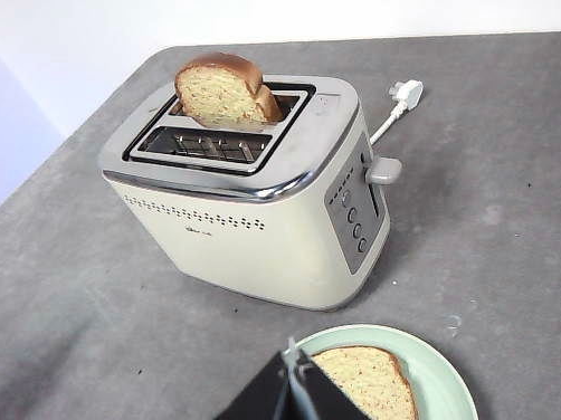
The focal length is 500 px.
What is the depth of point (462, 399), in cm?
40.0
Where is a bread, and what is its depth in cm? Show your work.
Pixel: (219, 86)
Edge pixels: (229, 55), (229, 120)
Apparent span = 120 - 55 = 65 px
Real span: about 5.9 cm
Distance = focal length * real span / apparent span = 500 * 5.9 / 65 = 45.4 cm
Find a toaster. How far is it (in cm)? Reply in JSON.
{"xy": [264, 211], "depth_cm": 39.8}
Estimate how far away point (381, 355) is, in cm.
44.5
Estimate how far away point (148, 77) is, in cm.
100.6
